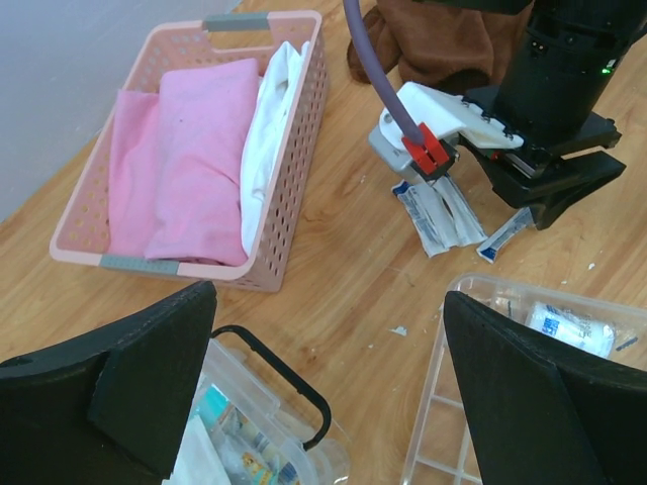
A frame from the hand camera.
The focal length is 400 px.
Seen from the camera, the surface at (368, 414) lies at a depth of 31.8 centimeters.
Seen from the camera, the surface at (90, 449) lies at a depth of 7.4 centimeters.
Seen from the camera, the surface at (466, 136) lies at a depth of 22.5 centimeters.
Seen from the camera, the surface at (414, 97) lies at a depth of 22.6 centimeters.
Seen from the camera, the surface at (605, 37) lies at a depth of 19.8 centimeters.
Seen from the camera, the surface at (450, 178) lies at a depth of 37.8 centimeters.
